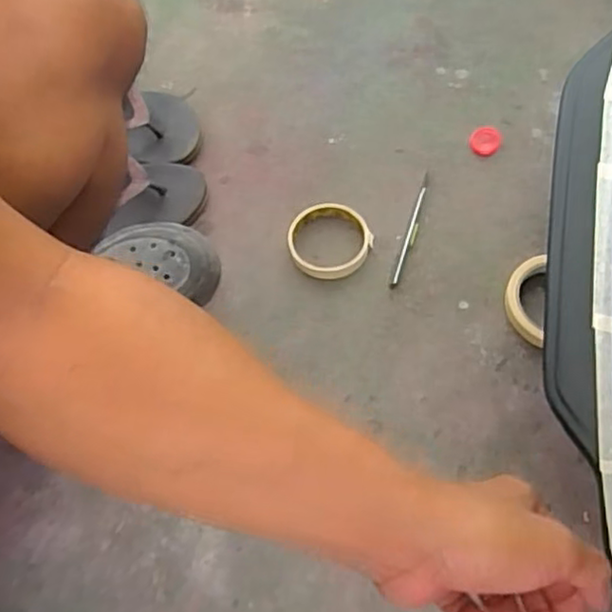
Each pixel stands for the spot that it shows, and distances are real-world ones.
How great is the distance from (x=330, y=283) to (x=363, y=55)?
0.320 metres

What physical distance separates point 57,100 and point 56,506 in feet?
1.334

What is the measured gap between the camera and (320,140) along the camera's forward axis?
0.748m

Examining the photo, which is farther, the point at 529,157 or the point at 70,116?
the point at 529,157

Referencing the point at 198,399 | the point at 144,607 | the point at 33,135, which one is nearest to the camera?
the point at 198,399

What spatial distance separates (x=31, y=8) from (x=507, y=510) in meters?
0.339

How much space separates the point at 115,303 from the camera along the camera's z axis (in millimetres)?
304

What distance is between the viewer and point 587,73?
51.7 cm

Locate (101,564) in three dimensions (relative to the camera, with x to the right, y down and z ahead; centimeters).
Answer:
(-17.5, 21.6, 59.5)

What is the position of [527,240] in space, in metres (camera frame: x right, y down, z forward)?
(0.235, -0.075, 0.674)

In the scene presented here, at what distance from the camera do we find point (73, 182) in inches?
15.12

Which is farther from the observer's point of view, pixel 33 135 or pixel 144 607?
pixel 144 607

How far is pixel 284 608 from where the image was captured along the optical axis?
0.562 m

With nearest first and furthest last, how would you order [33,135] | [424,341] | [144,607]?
[33,135], [144,607], [424,341]

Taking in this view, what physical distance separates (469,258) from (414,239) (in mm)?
61

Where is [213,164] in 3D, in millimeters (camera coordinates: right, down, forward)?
(-105, -171, 750)

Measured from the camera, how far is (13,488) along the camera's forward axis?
625mm

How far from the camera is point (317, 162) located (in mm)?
736

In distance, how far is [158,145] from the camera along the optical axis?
751 mm

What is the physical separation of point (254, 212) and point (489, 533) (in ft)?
1.547

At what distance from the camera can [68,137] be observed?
0.361 meters

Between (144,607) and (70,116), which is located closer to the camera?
(70,116)

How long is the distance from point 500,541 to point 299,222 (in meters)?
0.444
